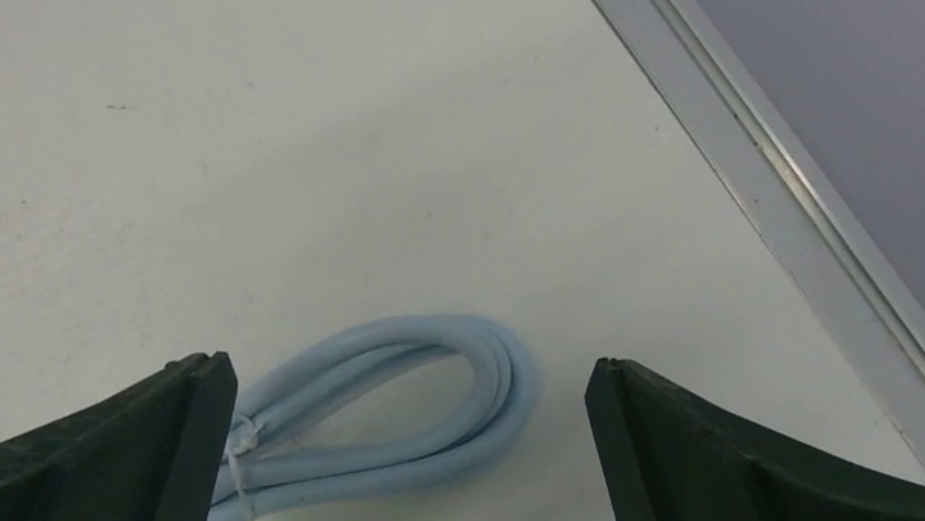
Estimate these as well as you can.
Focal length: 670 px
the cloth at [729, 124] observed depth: not in view
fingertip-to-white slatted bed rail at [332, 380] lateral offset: not in the image
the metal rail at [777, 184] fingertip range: 7.4 inches
